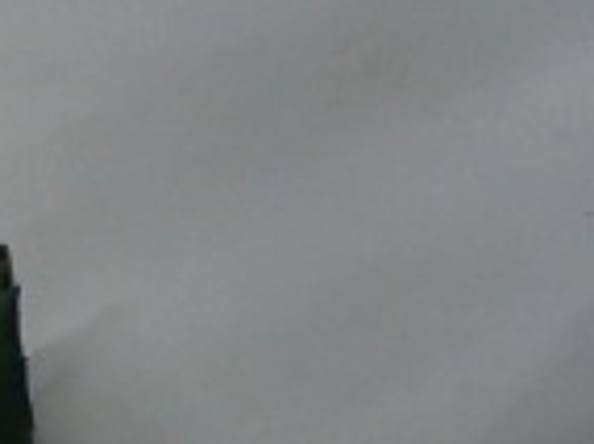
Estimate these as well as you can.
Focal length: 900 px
Seen from the camera, the bare white sheet at (384, 126) lies at a depth of 0.122 meters.
From the lens, the point at (51, 159) is about 0.120 meters away.
Measured from the camera, the point at (434, 126) is 0.121 meters away.
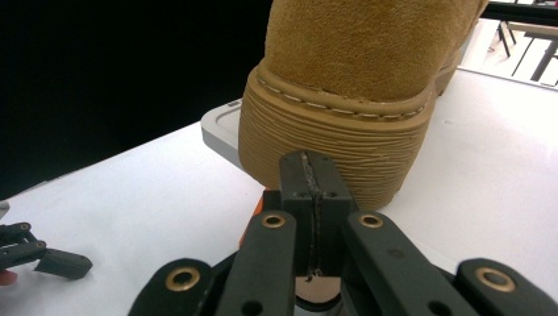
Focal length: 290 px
Seen from the camera, the boot at (342, 132) lies at a depth of 0.097 meters.
From the lens, the point at (320, 44) is about 0.094 meters away.
Measured from the camera, the point at (544, 62) is 1.170 meters away.
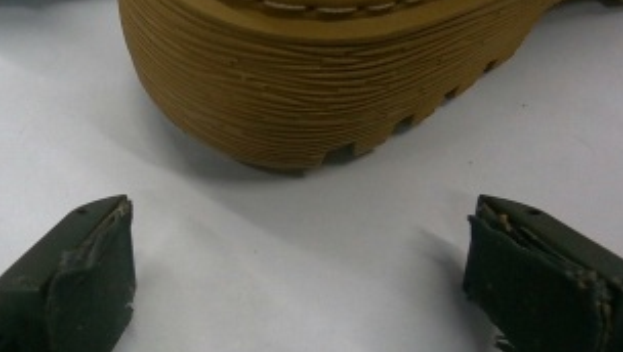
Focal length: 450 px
Seen from the camera, the tan boot at (361, 64) lies at a depth of 0.088 meters.
From the lens, the point at (74, 99) is about 0.125 meters away.
Measured from the camera, the point at (488, 56) is 0.124 meters away.
